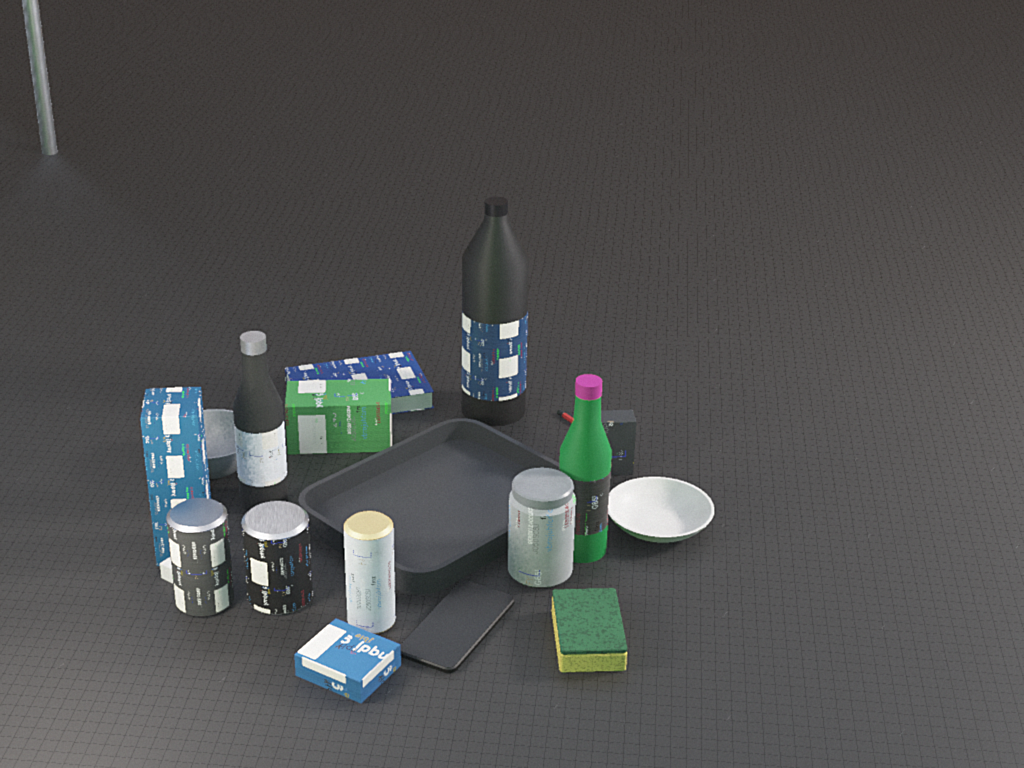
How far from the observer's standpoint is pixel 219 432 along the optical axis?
2.100 meters

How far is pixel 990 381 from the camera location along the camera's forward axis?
7.572 ft

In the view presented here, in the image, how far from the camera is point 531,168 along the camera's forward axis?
3005 millimetres

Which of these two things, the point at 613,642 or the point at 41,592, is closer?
the point at 613,642

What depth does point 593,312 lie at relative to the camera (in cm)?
248.0

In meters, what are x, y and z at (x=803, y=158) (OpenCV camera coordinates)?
(0.561, -0.434, 3.076)

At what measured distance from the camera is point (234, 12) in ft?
12.681

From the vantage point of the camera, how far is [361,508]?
1.986m

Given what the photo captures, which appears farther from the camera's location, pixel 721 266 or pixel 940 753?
pixel 721 266

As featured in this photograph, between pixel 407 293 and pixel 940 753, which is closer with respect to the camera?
pixel 940 753

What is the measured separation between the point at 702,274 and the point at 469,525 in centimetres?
82.4

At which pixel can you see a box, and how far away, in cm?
(338, 416), 207.7 cm

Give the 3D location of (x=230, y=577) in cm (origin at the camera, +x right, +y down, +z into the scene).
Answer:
(-31.6, 21.7, 179.5)

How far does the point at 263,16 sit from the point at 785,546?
93.62 inches

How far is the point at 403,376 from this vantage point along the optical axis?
2.236 metres

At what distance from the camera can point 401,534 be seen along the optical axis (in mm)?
1938

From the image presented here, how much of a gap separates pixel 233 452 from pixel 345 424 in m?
0.158

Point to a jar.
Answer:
[541,527]

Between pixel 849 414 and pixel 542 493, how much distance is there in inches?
23.88
